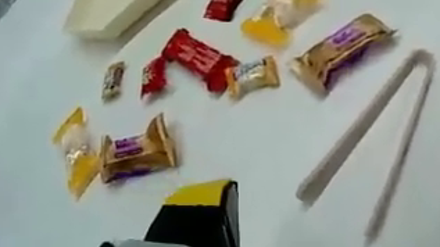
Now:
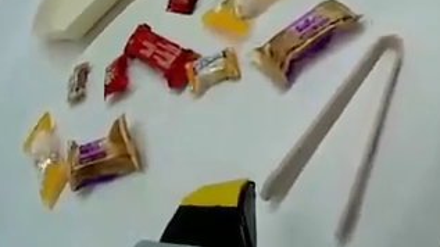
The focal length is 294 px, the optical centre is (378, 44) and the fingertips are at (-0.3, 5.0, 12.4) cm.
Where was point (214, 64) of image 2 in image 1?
[254, 71]
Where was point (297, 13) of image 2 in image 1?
[335, 26]
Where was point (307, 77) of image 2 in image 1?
[343, 86]
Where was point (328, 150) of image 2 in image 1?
[360, 156]
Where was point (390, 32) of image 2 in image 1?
[420, 47]
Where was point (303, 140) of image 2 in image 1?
[337, 146]
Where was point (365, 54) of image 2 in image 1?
[398, 68]
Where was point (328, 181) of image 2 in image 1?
[359, 185]
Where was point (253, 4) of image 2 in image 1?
[292, 16]
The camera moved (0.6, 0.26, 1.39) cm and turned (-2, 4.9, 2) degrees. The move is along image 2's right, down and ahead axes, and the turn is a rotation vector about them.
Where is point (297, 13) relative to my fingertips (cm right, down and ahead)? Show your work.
In image 1: (335, 26)
Lens distortion: too large to triangulate
Depth by eye ≈ 24.3 cm
Right of the camera ≈ -6.8 cm
Down from the camera ≈ -2.7 cm
Offset = (right, down, depth) - fingertips = (-6.8, -2.7, 24.3) - (-0.3, 5.0, 12.4) = (-6.5, -7.7, 11.9) cm
Would closing now pinch that exact spot? no
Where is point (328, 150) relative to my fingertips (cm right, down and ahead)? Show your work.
In image 1: (360, 156)
Lens distortion: too large to triangulate
Depth by eye ≈ 16.9 cm
Right of the camera ≈ -3.0 cm
Down from the camera ≈ 6.5 cm
Offset = (right, down, depth) - fingertips = (-3.0, 6.5, 16.9) - (-0.3, 5.0, 12.4) = (-2.7, 1.5, 4.5) cm
Would closing now pinch that exact spot? no
